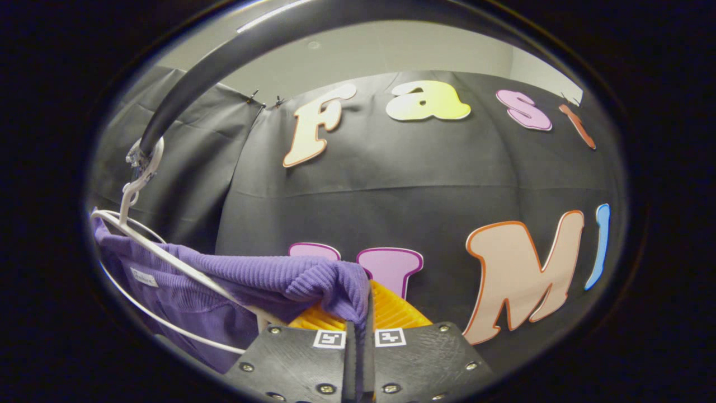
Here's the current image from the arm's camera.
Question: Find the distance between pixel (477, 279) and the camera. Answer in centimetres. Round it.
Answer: Depth: 23 cm.

